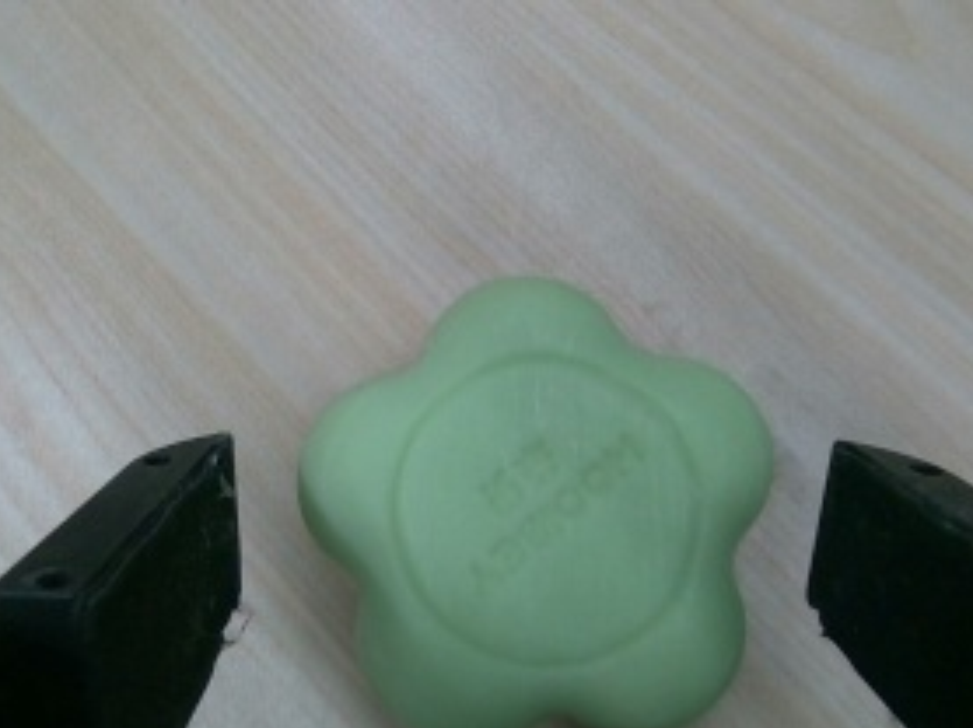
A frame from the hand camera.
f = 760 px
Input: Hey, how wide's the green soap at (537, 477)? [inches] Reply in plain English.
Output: The green soap at (537, 477) has a width of 2.4 in.
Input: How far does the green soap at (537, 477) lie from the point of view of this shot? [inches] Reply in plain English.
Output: The green soap at (537, 477) is at a depth of 3.8 in.
